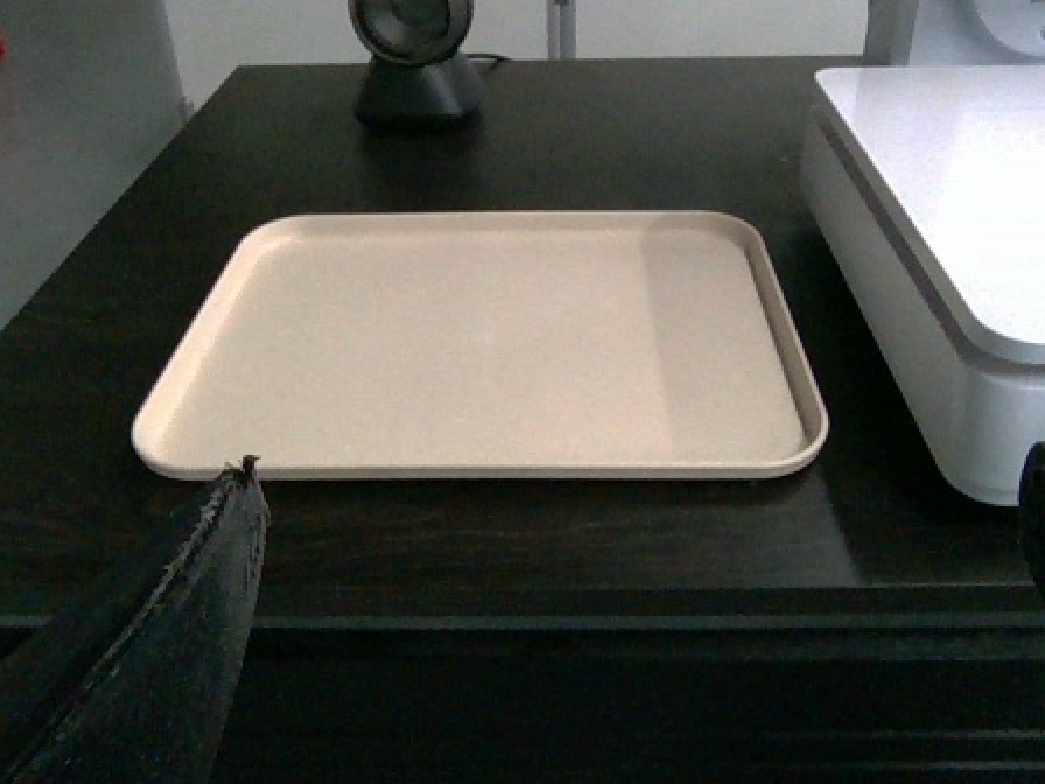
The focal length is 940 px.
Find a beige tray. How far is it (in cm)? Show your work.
Position in the image: (362, 344)
Edges: (180, 345), (798, 345)
Apparent size = 798 - 180 = 618 px
True size: about 30.8 cm
Depth = focal length * true size / apparent size = 940 * 30.8 / 618 = 46.8 cm
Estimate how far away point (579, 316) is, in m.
0.502
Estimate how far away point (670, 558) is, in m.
0.366
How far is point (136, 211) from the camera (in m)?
0.630
